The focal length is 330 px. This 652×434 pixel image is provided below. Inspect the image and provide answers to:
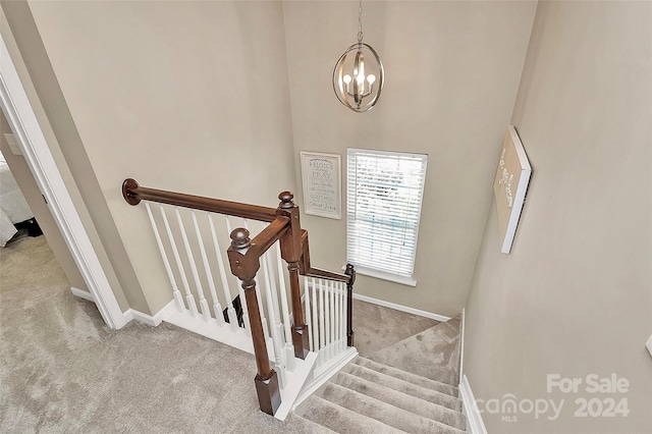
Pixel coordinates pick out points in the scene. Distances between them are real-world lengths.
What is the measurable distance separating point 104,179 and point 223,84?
1.25m

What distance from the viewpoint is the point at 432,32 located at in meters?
2.81

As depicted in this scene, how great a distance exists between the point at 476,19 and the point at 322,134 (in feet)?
5.73

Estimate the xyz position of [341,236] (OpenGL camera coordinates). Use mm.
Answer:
(204, -257, -4234)

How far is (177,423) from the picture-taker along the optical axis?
1613 mm

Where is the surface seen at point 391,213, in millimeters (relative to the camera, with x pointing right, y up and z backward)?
(765, 41, -3807)

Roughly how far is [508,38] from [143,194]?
2.91m

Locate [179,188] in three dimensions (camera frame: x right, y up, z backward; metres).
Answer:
(-1.02, 0.20, -2.28)

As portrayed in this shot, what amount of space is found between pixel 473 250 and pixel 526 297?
82.2 inches

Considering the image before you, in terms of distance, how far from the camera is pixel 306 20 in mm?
3172

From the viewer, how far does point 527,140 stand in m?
2.09

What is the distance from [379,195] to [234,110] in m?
1.83

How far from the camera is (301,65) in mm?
3389

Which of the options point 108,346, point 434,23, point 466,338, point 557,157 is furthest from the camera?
point 466,338

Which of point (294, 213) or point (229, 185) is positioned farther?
point (229, 185)

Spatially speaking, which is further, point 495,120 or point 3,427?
point 495,120

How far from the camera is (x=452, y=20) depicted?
2719 mm

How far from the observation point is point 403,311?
14.3ft

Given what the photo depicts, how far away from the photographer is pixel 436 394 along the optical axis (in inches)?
108

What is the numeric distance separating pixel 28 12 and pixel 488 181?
339 cm

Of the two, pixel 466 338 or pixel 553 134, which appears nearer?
pixel 553 134

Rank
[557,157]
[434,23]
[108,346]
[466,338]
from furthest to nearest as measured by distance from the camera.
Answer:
[466,338]
[434,23]
[108,346]
[557,157]

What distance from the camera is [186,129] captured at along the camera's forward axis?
227 cm
